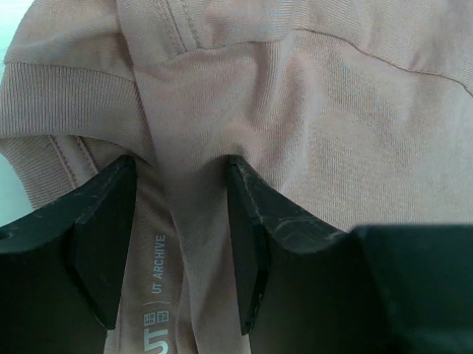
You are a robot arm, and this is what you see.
Distance the end effector must still advance to draw level with the pink cloth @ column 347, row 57? (in millimeters)
40
How far must the arm move sideways so the gripper is aligned with the pink cloth? (in millimeters) Count left as positive.
-67
